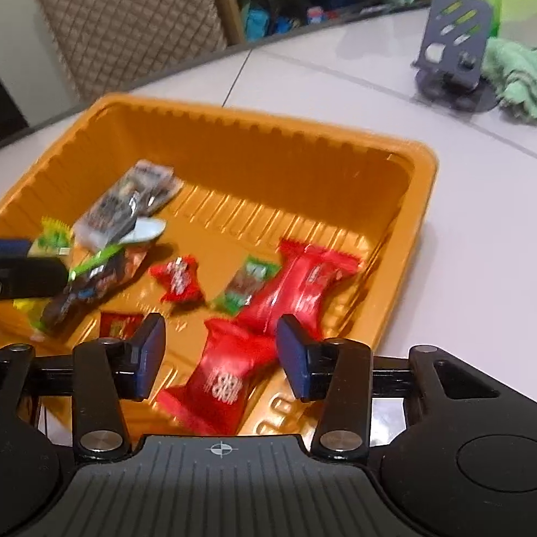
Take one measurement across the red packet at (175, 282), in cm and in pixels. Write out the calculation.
Actual span ≈ 2.7 cm
Opposite edges: (171, 261), (180, 302)
Apparent span = √((180 - 171)² + (302 - 261)²) = 42 px
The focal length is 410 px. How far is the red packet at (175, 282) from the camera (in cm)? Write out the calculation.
Distance from the camera = focal length · actual span / apparent span = 410 · 2.7 / 42 = 26.4 cm
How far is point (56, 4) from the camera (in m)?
0.840
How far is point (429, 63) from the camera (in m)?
0.297
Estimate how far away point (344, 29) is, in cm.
44.3
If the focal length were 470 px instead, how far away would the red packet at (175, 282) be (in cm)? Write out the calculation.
Distance from the camera = focal length · actual span / apparent span = 470 · 2.7 / 42 = 30.2 cm
